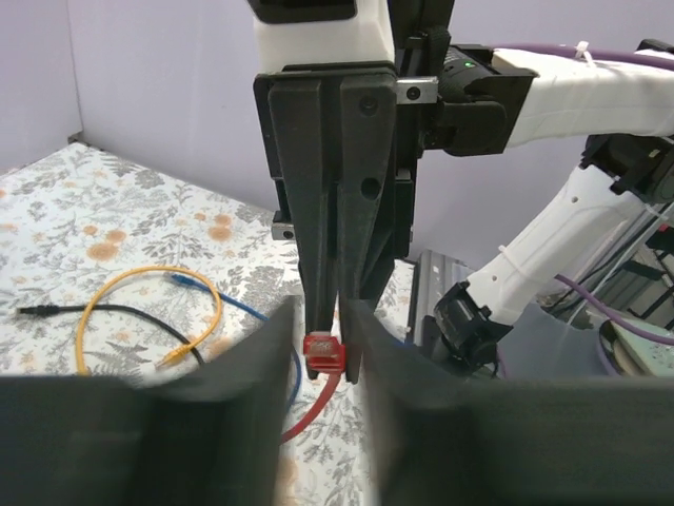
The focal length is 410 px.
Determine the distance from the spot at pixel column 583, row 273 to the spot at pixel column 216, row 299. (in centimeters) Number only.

66.6

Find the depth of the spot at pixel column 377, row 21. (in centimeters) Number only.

15.9

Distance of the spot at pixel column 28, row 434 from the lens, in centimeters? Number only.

3.1

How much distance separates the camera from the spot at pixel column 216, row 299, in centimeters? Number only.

58.8

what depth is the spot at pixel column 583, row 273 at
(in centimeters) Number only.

76.9

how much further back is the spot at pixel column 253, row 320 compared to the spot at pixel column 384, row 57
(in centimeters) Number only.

41.5

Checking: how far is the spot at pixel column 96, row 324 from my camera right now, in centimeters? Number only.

50.9

